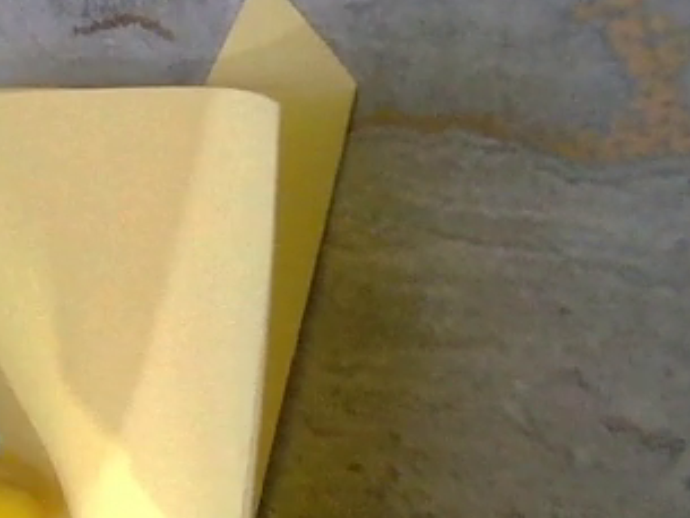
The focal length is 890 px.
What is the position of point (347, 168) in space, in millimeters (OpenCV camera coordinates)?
(0, -8, 75)

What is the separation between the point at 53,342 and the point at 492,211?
0.070 meters

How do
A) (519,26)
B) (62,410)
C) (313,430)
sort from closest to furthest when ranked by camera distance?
1. (519,26)
2. (313,430)
3. (62,410)

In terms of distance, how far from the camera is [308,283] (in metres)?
0.083

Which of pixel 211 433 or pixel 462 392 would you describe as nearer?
pixel 462 392

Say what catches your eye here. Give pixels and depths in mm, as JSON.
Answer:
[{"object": "creased paper", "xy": [136, 283], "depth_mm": 98}]

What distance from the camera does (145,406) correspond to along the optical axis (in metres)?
0.103

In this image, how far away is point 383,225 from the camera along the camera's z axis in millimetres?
74

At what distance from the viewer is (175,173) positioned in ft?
0.290

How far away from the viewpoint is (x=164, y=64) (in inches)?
3.46

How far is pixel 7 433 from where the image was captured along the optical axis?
131 mm

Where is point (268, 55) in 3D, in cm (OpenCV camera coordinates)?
(-0.7, -1.8, 7.7)

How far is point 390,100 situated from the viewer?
0.229 feet

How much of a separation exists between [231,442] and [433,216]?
39 millimetres

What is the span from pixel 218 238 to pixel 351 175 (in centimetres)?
1.8

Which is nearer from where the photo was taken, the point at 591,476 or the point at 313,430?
the point at 591,476

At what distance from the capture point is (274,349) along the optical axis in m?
0.089

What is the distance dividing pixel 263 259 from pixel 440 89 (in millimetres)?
25
